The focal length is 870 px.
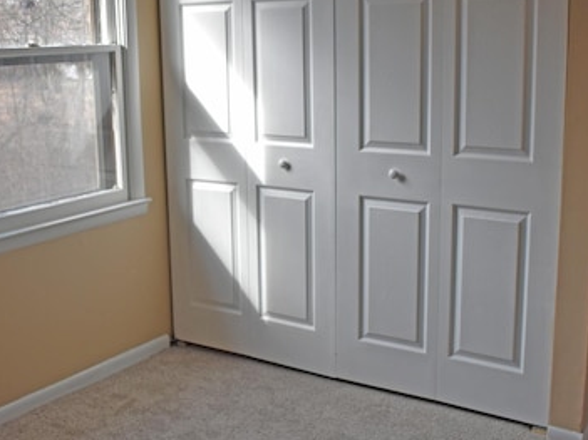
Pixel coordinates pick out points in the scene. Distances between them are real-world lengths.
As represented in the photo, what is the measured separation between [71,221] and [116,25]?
2.65 ft

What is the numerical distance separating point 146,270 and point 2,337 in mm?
761

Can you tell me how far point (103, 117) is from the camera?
136 inches

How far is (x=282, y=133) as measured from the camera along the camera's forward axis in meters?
3.37

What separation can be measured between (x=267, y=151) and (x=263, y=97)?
0.69ft

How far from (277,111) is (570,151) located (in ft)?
3.65

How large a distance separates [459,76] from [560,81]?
33cm

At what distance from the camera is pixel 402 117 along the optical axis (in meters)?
3.07

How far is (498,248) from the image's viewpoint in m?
2.99

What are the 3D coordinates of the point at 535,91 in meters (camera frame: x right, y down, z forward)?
(0.77, -0.41, 2.82)

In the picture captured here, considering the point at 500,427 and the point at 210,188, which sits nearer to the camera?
the point at 500,427

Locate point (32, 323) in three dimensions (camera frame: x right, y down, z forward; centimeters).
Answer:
(-96, 38, 320)

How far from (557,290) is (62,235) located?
177 centimetres

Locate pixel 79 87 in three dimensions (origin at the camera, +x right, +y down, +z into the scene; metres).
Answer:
(-0.83, -0.51, 3.33)

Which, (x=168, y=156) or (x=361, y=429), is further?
(x=168, y=156)

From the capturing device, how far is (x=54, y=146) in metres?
3.25

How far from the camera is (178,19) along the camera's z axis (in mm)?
3536

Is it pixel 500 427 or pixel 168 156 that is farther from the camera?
pixel 168 156

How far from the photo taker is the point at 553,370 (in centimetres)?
296

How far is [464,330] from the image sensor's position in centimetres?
312

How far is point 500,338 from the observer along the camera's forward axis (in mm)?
3047
